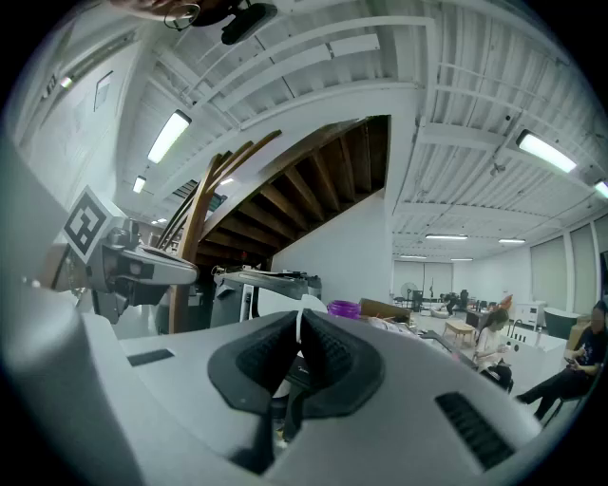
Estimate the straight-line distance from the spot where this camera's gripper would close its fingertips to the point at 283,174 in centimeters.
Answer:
126.1

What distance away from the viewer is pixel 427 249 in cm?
347.9

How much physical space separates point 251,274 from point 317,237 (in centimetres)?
144.3

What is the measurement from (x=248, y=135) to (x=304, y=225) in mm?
1383

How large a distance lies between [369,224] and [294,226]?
1.153 meters

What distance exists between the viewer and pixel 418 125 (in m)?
0.850

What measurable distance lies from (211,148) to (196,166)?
1.579 feet

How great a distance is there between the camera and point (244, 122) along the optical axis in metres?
1.154

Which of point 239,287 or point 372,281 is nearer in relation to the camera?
point 239,287

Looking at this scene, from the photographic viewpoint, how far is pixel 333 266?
2.114 m

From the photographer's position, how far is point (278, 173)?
3.711 feet

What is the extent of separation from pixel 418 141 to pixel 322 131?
0.940m

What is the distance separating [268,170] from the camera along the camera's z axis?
3.823 feet

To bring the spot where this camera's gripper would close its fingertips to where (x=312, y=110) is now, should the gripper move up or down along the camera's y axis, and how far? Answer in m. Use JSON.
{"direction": "up", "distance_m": 1.132}

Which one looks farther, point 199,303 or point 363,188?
point 363,188

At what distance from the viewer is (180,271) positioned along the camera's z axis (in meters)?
0.137

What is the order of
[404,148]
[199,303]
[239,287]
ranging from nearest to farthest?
[239,287], [404,148], [199,303]

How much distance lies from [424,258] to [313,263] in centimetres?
358.1

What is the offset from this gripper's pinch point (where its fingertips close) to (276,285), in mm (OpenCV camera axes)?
(-179, 241, 803)

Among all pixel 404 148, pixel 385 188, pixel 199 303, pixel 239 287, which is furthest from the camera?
pixel 385 188

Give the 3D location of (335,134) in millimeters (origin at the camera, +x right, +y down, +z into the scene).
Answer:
(250, -870, 1001)

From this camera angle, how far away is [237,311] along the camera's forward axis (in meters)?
0.848

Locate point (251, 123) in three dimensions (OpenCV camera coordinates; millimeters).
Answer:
(-519, -1127, 1107)

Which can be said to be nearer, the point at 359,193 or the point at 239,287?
the point at 239,287

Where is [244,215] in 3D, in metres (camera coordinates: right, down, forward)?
(-0.696, -0.285, 1.562)

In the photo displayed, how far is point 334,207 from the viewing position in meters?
2.055

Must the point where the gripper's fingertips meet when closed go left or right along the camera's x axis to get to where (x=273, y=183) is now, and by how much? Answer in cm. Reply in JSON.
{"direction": "left", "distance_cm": 32.2}
